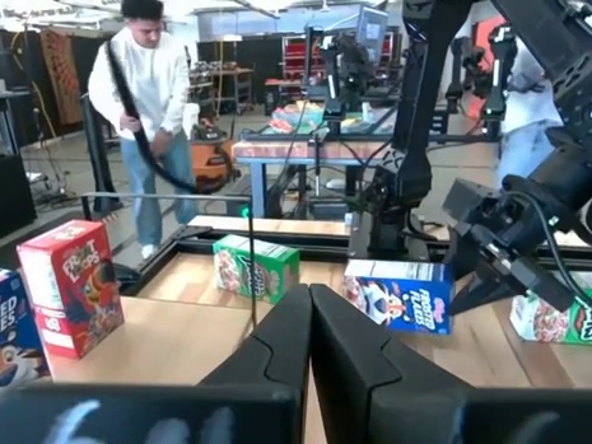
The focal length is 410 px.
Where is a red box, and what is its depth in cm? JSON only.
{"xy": [66, 265], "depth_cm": 38.0}
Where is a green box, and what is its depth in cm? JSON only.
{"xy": [276, 275], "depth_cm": 55.1}
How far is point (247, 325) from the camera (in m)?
0.46
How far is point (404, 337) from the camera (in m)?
0.49
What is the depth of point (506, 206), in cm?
39.6
